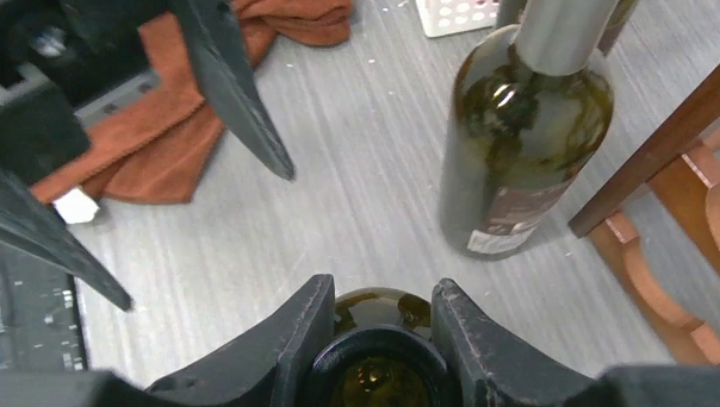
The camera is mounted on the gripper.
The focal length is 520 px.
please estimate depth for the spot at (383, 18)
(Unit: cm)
47.5 cm

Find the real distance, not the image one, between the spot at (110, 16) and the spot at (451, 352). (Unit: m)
0.197 m

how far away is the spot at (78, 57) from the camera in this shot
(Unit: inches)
9.2 in

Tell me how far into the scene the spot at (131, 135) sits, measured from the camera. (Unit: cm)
44.2 cm

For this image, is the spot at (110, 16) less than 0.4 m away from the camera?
Yes

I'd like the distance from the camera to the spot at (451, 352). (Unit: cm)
10.4 cm

